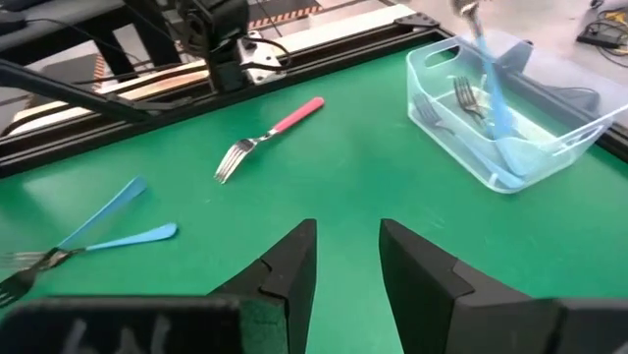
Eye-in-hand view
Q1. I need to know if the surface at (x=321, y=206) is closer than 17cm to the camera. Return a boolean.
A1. false

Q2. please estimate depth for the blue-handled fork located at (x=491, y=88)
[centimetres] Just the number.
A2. 43.4

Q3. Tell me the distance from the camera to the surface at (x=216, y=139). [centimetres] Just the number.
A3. 44.3

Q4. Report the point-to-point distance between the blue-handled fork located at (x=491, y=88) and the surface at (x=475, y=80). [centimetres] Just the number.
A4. 3.1

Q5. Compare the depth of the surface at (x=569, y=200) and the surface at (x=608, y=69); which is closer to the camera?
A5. surface at (x=569, y=200)

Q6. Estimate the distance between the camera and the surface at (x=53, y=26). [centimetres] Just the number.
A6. 68.8

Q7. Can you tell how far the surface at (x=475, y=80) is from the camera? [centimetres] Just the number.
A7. 45.6

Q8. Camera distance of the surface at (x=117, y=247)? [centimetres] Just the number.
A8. 33.8

